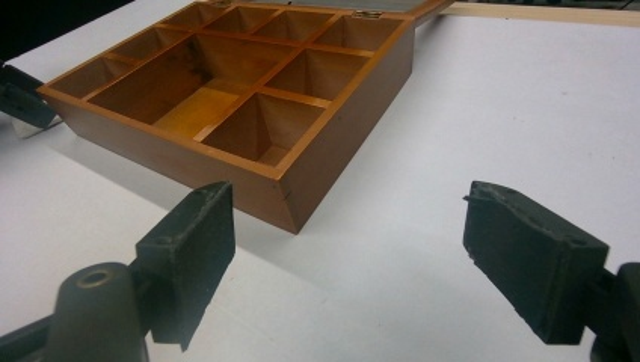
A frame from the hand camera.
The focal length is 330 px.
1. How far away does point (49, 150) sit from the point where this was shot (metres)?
0.30 m.
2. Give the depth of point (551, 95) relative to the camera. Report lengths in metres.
0.25 m.
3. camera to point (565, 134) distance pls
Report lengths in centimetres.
22 cm.
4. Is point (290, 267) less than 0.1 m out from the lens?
No.
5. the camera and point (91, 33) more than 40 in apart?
No.
